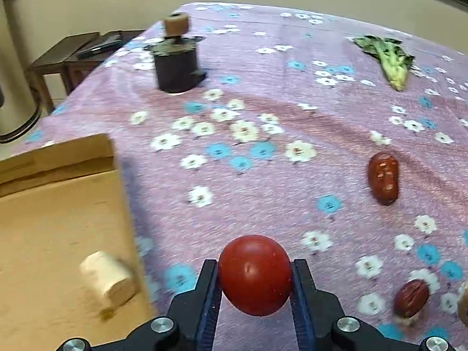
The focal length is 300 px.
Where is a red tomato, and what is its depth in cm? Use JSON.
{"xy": [254, 282], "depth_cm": 10.3}
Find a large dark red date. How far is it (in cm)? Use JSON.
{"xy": [383, 179], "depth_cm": 23.5}
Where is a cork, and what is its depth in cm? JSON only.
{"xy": [176, 25], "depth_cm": 29.9}
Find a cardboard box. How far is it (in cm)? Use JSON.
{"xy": [27, 165], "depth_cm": 20.7}
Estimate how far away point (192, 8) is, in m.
0.575
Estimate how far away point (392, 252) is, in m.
0.213
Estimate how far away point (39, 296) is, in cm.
16.2
